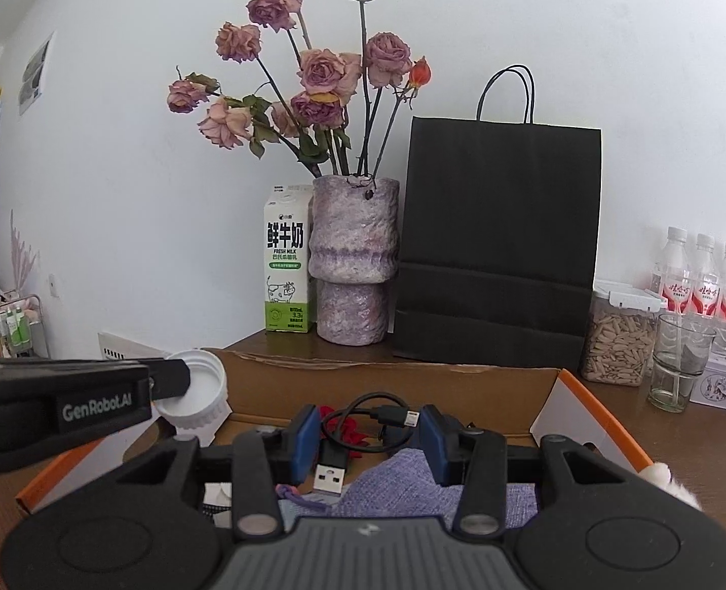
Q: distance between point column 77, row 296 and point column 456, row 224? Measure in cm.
Best guess: 124.0 centimetres.

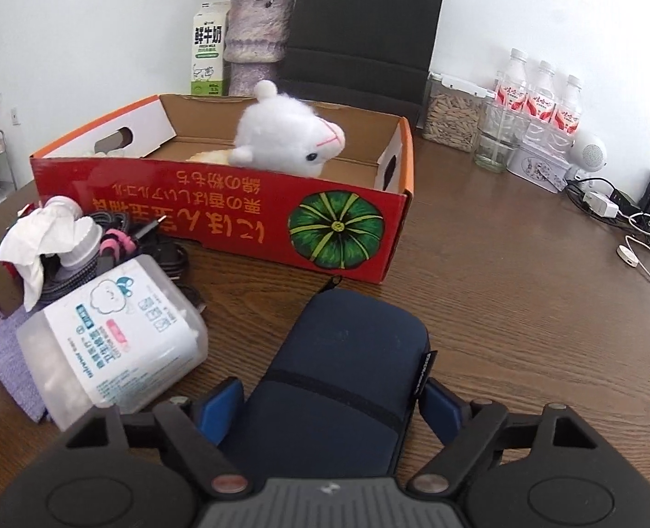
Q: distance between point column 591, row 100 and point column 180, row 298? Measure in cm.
Best guess: 77.6 centimetres.

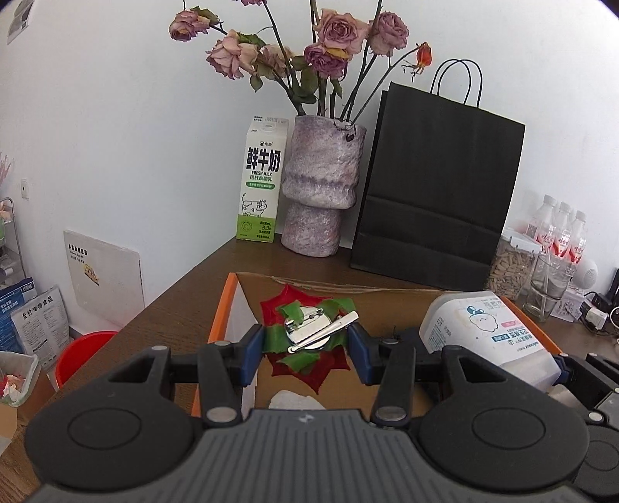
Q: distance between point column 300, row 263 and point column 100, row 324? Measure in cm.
Best guess: 94.4 centimetres.

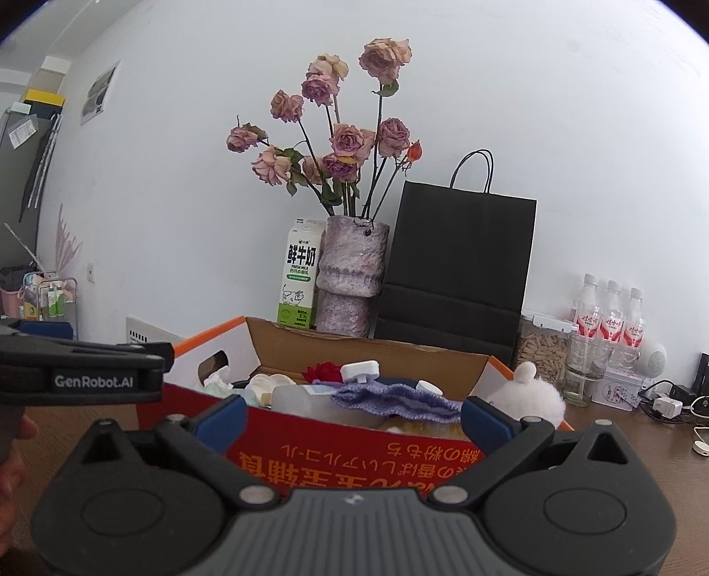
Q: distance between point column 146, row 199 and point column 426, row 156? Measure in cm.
Best guess: 96.9 centimetres.

